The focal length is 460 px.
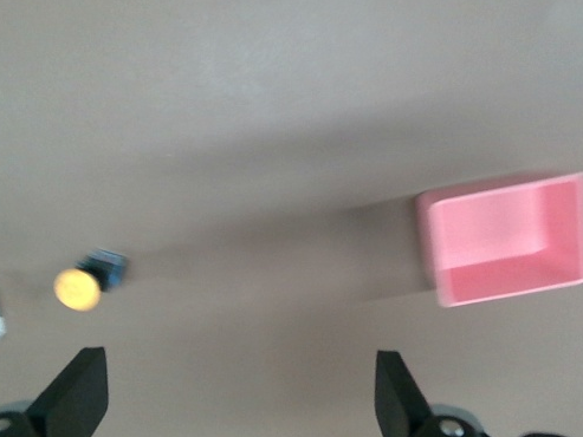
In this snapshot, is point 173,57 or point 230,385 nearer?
point 173,57

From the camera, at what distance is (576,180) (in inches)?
17.08

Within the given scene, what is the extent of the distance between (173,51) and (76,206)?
199 mm

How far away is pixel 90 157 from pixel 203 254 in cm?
16.1

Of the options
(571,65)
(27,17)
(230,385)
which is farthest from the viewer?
(230,385)

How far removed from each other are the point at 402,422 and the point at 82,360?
0.09 m

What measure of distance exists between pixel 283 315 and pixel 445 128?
0.27m

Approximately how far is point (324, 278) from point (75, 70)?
0.35m

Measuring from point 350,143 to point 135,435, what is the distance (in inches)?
17.22

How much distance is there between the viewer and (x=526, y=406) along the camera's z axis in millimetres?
569

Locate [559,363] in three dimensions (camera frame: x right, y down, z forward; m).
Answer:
(0.317, 0.171, 0.556)

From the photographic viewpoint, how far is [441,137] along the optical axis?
485mm

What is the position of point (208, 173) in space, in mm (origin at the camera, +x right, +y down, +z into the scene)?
(-89, -49, 488)

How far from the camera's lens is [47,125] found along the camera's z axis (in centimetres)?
47.0

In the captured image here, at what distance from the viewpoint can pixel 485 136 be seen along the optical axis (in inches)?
19.15

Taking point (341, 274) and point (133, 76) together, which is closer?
point (133, 76)

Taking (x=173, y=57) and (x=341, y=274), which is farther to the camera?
(x=341, y=274)

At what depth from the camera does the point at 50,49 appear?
45.0 cm

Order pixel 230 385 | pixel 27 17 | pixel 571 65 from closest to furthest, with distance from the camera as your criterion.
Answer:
pixel 27 17 < pixel 571 65 < pixel 230 385

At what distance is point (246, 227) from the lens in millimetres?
504

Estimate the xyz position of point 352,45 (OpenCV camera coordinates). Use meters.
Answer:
(0.062, -0.177, 0.459)

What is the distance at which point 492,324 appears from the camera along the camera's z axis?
1.778 feet

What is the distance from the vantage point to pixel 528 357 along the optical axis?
0.55 meters
